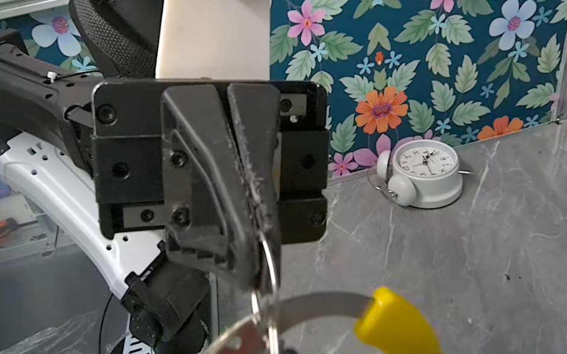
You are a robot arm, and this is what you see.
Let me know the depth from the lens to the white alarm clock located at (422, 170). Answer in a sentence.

In this image, the depth of the white alarm clock located at (422, 170) is roughly 66.0 cm.

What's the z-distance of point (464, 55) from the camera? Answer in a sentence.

The distance from the camera to point (464, 55) is 74.9 cm.

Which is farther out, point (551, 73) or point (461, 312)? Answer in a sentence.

Between point (461, 312) and point (551, 73), the one that lies farther from the camera is point (551, 73).

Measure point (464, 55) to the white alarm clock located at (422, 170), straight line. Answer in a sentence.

Going straight from point (464, 55) to the white alarm clock located at (422, 170) covers 25.0 cm.

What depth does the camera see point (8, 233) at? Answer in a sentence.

Looking through the camera, point (8, 233) is about 77.2 cm away.

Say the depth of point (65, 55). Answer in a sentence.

Point (65, 55) appears at a camera distance of 62.1 cm.

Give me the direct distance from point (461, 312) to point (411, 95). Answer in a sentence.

The distance from point (461, 312) to point (411, 95) is 39.7 cm.

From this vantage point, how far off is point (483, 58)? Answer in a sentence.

The depth of point (483, 58) is 76.0 cm.

